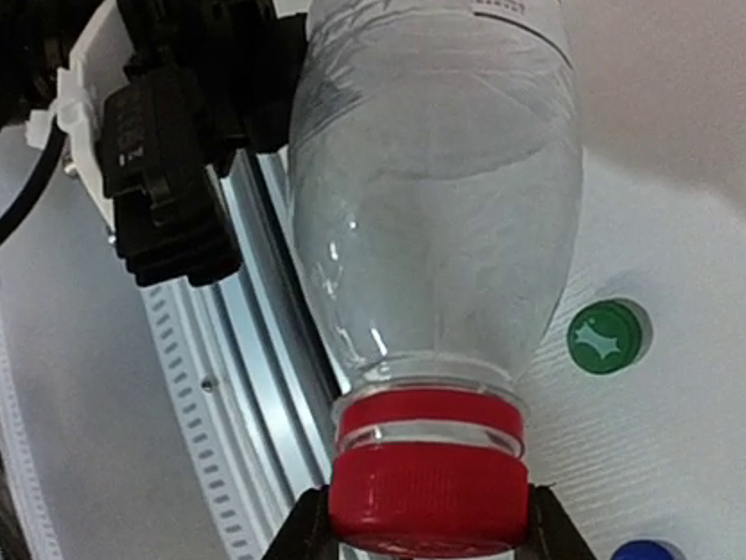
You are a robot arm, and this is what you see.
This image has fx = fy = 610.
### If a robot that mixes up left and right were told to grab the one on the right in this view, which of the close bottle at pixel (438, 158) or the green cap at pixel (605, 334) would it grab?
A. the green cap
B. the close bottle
B

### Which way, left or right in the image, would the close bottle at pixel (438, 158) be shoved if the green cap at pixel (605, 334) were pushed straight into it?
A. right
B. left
B

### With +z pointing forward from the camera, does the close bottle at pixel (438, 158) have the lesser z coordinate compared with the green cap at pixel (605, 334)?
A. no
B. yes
B

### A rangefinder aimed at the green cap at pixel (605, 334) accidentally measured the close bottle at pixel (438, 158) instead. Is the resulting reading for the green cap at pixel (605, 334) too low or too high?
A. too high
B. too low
B

